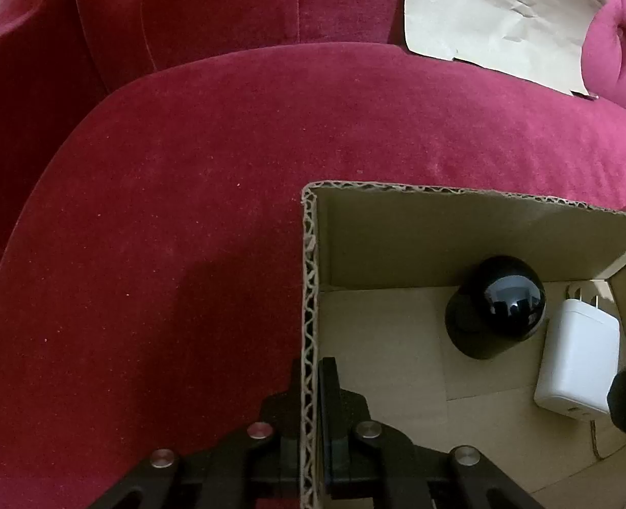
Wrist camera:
Question: Does the spot at (361,39) lie beyond 500 mm of the camera?
Answer: No

Question: Which is the far one, the spot at (386,42) or the spot at (257,469)?
Answer: spot at (386,42)

Question: The spot at (174,119): less than 600 mm from camera?
Answer: Yes

Question: Can you tell how far the spot at (44,212) is from the camera, in millimetres?
Answer: 193

Question: In this picture, how far from the camera is the spot at (219,244), in millimetres?
Answer: 163

Question: The spot at (197,319) is how far from the camera, in millimetres?
Answer: 141

